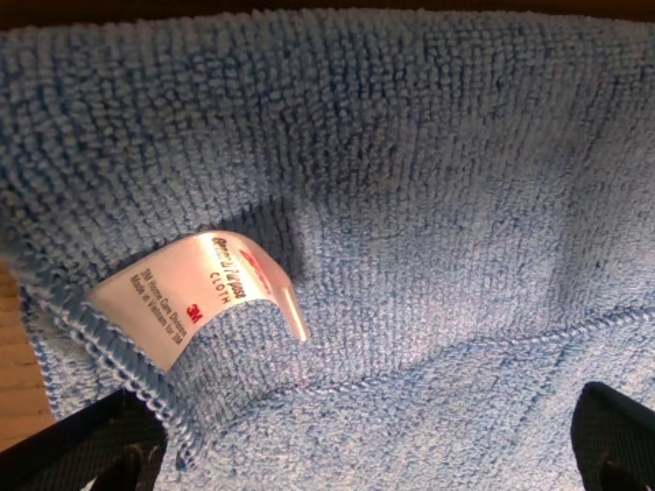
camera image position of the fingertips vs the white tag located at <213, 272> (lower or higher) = lower
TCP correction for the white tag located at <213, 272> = left: 2.6 cm, up: 3.3 cm
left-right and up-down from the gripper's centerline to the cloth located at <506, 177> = right: 2.9 cm, up: 4.6 cm
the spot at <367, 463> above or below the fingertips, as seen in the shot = below
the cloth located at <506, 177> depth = 8.7 cm
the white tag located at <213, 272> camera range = 7.9 cm
